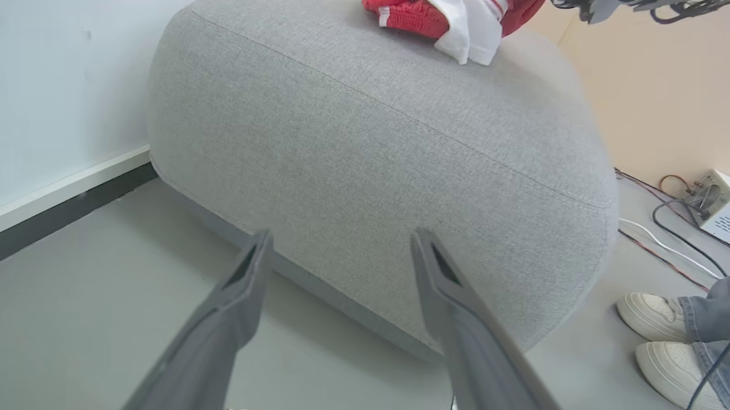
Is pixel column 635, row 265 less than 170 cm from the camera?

Yes.

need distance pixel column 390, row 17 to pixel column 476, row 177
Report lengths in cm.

19.9 cm.

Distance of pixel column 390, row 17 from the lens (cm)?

36.9 cm.

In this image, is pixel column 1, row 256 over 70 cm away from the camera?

No.

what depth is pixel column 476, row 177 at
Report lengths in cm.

30.7 cm.

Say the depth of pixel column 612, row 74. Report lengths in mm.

1157 mm.

